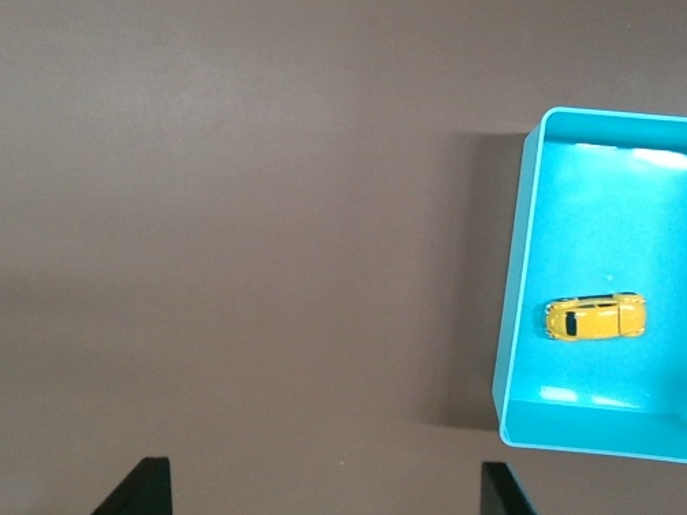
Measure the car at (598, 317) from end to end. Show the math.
Physical size ~ 10.0 cm
Edge pixels: (547, 322), (645, 313)
Size in the image = sqrt((645 - 547)**2 + (322 - 313)**2) = 98 px
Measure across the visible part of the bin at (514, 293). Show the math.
Physical size ~ 31.7 cm
Edge pixels: (630, 456), (665, 116)
Size in the image = sqrt((665 - 630)**2 + (456 - 116)**2) = 342 px
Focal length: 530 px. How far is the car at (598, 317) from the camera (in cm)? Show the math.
Distance from the camera = focal length * physical size / size in the image = 530 * 10.0 / 98 = 54.1 cm
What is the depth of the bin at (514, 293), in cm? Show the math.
Distance from the camera = focal length * physical size / size in the image = 530 * 31.7 / 342 = 49.1 cm
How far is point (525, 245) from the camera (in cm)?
48.7
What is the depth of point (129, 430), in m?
0.640
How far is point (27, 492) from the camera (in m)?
0.659
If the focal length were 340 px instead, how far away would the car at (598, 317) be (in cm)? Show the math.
Distance from the camera = focal length * physical size / size in the image = 340 * 10.0 / 98 = 34.7 cm
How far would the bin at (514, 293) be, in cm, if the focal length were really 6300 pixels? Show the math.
Distance from the camera = focal length * physical size / size in the image = 6300 * 31.7 / 342 = 583.9 cm
